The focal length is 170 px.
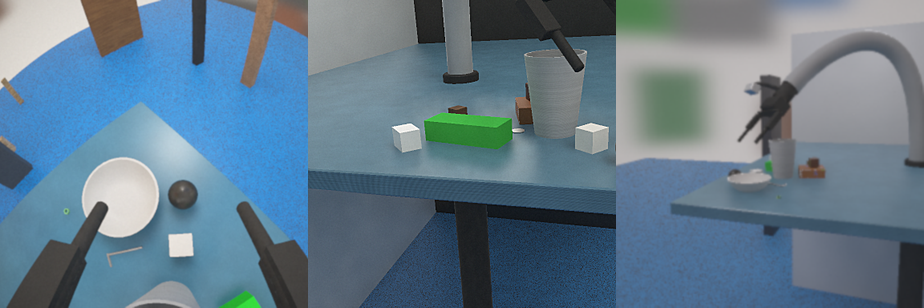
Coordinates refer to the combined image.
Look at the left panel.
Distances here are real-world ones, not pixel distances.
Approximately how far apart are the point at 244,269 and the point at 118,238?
18.9cm

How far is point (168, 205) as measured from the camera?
24.7 cm

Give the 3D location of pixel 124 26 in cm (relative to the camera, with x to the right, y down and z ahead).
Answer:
(-47.0, -181.7, 201.7)

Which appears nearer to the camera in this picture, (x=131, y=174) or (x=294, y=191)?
(x=131, y=174)

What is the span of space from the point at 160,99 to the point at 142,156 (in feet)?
4.649

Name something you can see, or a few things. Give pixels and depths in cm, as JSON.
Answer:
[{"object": "block", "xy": [181, 244], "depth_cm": 19.3}, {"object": "bowl", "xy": [122, 196], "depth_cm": 26.1}, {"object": "ball", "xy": [182, 194], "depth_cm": 21.1}, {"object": "hex key", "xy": [121, 252], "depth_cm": 22.2}]

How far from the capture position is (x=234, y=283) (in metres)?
0.176

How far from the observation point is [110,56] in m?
2.186

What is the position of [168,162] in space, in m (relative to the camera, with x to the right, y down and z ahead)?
(0.022, 0.014, 0.279)

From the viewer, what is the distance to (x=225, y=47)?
1.935 meters

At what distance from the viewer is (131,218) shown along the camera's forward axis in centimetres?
24.2

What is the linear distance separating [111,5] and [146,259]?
2600 millimetres

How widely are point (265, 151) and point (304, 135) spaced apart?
0.521 metres

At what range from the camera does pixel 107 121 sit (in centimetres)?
158.1

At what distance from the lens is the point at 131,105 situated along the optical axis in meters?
1.625

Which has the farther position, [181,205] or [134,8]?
[134,8]

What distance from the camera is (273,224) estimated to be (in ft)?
0.664
